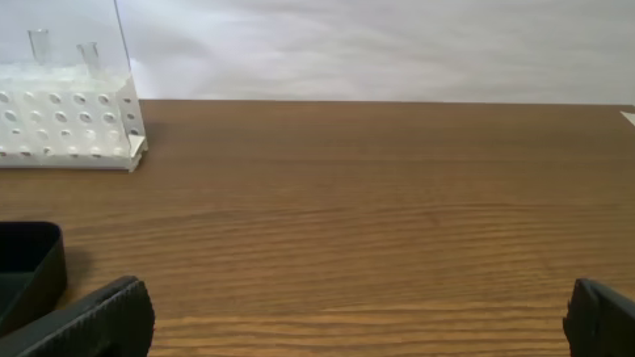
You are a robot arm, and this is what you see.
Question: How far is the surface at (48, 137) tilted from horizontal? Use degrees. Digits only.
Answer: 88

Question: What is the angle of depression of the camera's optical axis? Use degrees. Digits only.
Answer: 33

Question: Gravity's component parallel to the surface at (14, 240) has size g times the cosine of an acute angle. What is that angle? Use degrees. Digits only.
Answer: 9

